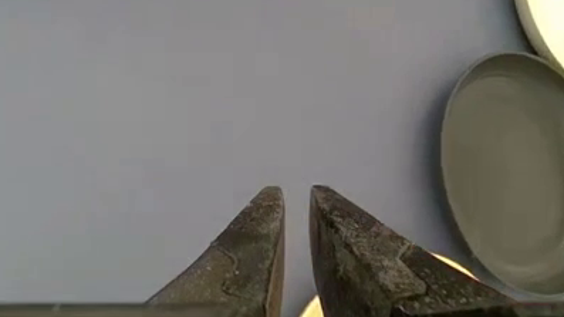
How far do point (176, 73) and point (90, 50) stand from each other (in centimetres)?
5.2

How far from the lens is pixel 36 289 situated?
0.763ft

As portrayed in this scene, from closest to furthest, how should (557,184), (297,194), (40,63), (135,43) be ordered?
(40,63) → (135,43) → (297,194) → (557,184)

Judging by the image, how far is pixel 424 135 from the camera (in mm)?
357

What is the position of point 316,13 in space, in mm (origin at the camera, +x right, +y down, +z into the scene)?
(25, -106, 333)

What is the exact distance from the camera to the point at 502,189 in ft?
1.239

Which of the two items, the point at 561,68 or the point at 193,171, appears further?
the point at 561,68

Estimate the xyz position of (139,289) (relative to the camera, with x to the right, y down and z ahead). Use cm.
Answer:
(-7.9, 7.2, 25.4)

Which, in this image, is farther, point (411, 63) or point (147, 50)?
point (411, 63)

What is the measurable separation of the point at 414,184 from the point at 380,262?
28.7 cm

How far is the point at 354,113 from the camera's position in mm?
333

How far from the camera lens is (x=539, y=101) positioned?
407mm

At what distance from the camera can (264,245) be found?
75 mm

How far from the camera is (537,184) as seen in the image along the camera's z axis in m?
0.396

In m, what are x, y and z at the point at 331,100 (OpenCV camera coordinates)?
(0.035, -0.042, 0.326)

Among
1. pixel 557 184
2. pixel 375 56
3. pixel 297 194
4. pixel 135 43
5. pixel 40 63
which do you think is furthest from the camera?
pixel 557 184

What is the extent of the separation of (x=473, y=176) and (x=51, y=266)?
0.302 m

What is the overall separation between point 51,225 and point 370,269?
0.717 ft

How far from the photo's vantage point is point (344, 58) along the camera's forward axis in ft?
1.105

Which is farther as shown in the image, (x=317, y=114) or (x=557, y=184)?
(x=557, y=184)

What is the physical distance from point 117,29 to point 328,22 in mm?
151

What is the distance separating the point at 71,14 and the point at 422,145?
0.852 feet

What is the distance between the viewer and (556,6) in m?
0.452
